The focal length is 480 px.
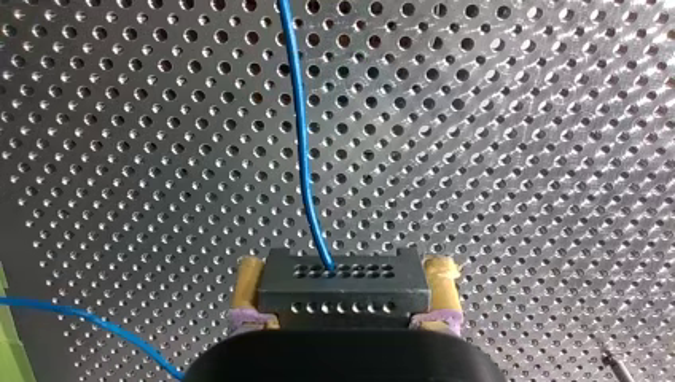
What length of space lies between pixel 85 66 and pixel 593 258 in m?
0.41

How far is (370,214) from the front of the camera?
14.79 inches

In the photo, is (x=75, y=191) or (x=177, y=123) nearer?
(x=177, y=123)

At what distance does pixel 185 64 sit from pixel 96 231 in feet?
0.54

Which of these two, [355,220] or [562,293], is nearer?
[355,220]

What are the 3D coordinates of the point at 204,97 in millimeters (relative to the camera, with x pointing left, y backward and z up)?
(95, -339, 75)

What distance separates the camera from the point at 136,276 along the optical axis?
1.350 feet

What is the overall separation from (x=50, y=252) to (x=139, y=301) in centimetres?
8.3

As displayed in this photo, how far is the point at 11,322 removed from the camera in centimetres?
44.1

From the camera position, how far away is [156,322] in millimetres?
437

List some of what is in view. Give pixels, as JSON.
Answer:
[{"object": "connector", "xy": [343, 303]}]

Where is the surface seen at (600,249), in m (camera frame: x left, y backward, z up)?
(-0.210, -0.386, -0.036)

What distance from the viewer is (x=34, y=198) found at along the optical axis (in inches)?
14.82

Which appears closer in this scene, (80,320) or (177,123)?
(177,123)

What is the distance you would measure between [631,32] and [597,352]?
11.19 inches

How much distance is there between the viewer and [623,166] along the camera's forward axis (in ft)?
1.15

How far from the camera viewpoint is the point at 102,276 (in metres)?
0.41

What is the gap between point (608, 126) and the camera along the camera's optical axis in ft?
1.10
